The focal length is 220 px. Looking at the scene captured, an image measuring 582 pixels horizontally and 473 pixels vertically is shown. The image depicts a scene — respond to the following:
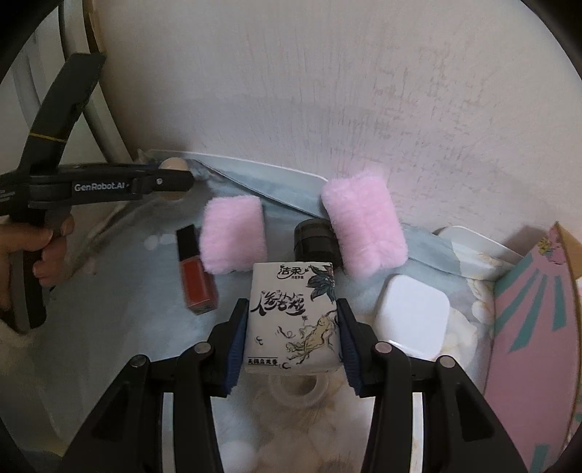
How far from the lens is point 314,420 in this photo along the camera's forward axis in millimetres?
113

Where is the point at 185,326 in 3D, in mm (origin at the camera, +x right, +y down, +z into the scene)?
(-84, 65, 154)

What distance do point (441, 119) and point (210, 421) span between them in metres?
0.199

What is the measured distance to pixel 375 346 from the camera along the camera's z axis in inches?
2.92

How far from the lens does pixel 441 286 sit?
0.159 meters

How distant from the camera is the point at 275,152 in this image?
7.89 inches

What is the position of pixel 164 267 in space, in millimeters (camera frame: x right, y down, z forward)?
(-120, 22, 184)

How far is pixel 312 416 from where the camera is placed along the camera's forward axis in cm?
11.5

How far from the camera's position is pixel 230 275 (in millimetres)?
177

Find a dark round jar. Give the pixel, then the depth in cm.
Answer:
[315,240], 15.5 cm

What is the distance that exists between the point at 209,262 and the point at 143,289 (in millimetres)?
83

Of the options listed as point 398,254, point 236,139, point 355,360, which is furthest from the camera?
point 236,139

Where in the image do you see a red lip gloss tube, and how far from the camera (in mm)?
(195, 271), 155 mm

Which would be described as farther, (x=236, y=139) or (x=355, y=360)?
(x=236, y=139)

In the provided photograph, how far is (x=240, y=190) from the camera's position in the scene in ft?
0.733

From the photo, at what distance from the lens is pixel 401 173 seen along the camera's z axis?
161 mm

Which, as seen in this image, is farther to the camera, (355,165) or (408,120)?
(355,165)

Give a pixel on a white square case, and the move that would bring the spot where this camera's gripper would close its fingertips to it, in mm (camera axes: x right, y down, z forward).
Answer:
(413,322), offset (78, 15, -4)

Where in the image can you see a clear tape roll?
(297, 391)

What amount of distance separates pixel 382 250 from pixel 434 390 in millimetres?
104

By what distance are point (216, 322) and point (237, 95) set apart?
0.193m

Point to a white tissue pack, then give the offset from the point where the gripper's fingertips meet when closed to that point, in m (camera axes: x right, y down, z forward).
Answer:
(293, 322), offset (-0.001, 0.000, -0.028)

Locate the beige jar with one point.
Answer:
[174, 165]
